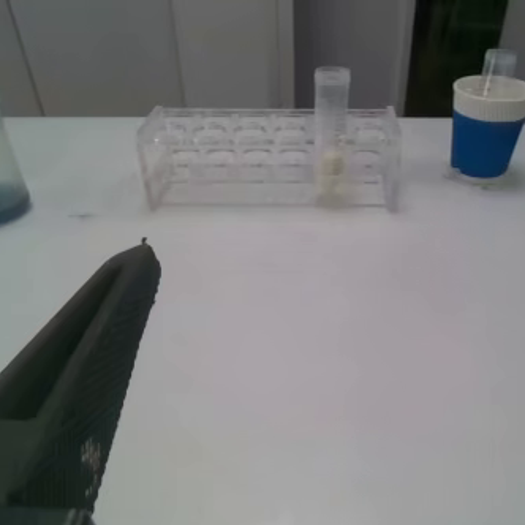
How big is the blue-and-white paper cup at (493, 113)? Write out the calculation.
Real size ≈ 9.8 cm
Edge pixels: (490, 178), (495, 77)
Size in pixels = √((495 − 490)² + (178 − 77)²) = 101 px
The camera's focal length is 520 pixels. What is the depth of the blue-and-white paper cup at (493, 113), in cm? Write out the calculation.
Depth = focal length × real size ÷ size in pixels = 520 × 9.8 ÷ 101 = 50.5 cm
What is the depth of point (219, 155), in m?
0.481
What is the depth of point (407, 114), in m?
2.396
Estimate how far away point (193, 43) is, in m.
1.250
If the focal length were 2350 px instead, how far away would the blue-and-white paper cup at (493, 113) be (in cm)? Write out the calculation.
Depth = focal length × real size ÷ size in pixels = 2350 × 9.8 ÷ 101 = 228.0 cm
